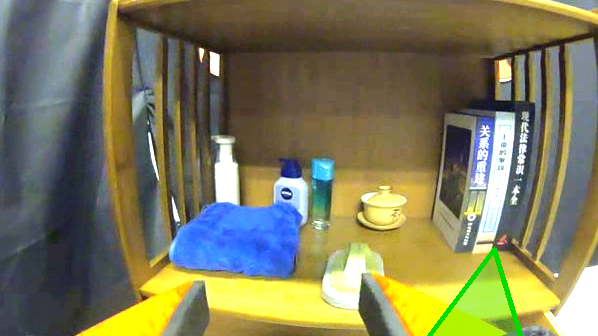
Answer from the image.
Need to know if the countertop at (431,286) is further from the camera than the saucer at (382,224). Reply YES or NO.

NO

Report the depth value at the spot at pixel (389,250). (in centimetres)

about 49.8 centimeters

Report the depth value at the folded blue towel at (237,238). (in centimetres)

about 41.0 centimeters

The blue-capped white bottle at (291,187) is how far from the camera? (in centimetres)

about 57.4 centimeters

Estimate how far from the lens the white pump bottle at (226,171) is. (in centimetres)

about 57.1 centimeters

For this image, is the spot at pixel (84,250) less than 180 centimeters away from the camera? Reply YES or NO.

YES

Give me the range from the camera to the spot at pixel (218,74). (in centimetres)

about 59.7 centimeters

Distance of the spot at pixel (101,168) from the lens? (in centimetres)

about 96.4 centimeters

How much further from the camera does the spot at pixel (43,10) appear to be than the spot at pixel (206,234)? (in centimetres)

about 22.4 centimeters

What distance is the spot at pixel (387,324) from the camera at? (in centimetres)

about 10.3 centimeters

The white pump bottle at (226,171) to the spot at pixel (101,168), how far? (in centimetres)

about 66.6 centimeters

